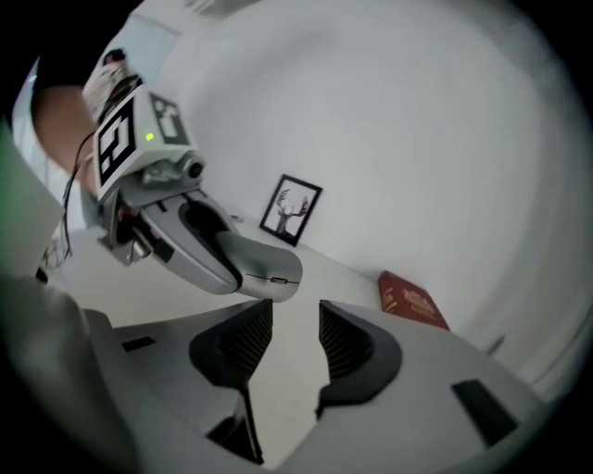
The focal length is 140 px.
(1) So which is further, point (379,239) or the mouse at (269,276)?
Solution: Of the pair point (379,239) and the mouse at (269,276), the one farther out is point (379,239).
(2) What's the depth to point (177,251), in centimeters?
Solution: Point (177,251) sits 7.5 centimeters from the camera.
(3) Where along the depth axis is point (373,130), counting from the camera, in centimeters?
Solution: The distance from the camera to point (373,130) is 32.8 centimeters.
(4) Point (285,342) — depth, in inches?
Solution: The z-distance from the camera to point (285,342) is 6.8 inches.
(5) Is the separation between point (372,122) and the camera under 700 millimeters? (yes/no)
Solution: Yes
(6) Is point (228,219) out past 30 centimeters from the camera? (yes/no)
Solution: No
